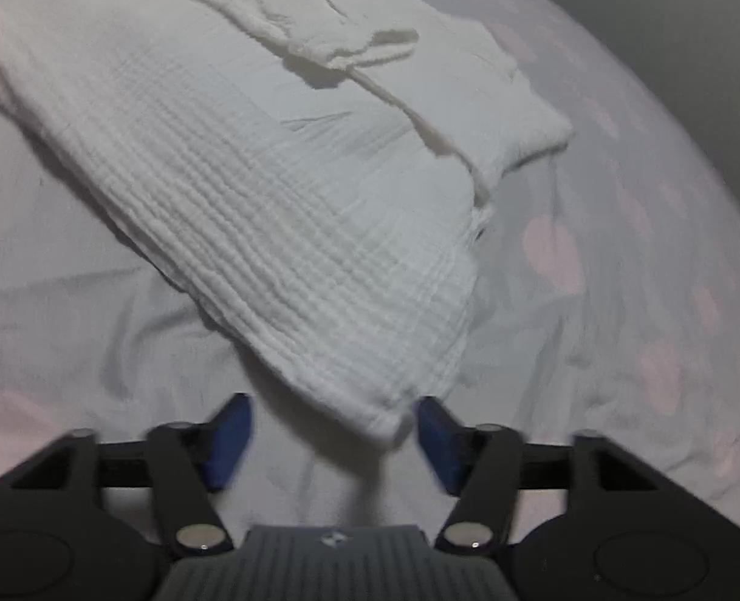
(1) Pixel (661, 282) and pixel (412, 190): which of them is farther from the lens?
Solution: Pixel (661, 282) is more distant.
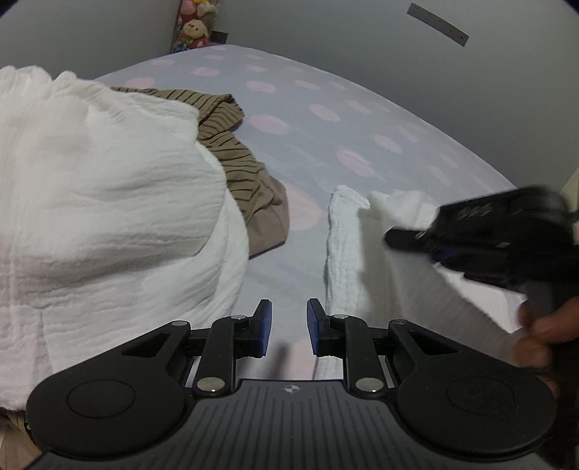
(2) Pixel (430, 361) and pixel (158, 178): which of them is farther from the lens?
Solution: Pixel (158, 178) is more distant.
